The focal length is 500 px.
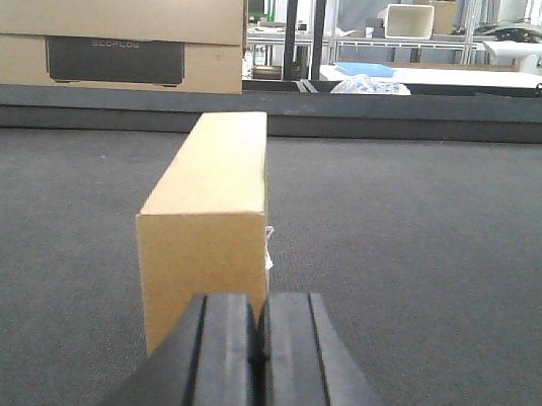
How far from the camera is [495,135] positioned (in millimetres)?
975

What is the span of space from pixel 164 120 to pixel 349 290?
1.889ft

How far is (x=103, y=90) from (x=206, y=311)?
33.06 inches

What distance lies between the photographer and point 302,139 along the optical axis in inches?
36.54

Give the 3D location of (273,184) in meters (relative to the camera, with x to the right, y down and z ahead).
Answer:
(0.003, -0.025, 0.688)

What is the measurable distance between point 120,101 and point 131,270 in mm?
517

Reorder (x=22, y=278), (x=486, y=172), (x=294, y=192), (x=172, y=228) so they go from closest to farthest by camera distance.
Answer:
1. (x=172, y=228)
2. (x=22, y=278)
3. (x=294, y=192)
4. (x=486, y=172)

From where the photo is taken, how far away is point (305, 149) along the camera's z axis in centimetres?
86.8

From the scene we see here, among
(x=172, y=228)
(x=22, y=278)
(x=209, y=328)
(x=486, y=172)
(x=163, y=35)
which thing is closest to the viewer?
(x=209, y=328)

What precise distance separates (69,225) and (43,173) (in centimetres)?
18.5

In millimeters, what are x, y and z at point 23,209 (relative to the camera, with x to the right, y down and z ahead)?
(-277, 7, 553)

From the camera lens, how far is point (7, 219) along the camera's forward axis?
0.528 metres

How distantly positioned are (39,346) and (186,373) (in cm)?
30.2

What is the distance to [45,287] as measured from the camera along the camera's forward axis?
41.0 cm

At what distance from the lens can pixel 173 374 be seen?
3.37 inches

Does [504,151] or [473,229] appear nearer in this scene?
[473,229]

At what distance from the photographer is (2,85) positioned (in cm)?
84.6

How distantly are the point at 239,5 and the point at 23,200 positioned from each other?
1.705ft

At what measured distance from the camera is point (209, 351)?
0.301ft

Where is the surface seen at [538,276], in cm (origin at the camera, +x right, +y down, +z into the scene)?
(24.9, 6.9, 48.7)

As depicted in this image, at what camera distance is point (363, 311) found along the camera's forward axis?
412 mm

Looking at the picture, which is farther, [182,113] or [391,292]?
[182,113]

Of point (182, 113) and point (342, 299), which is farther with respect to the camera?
point (182, 113)
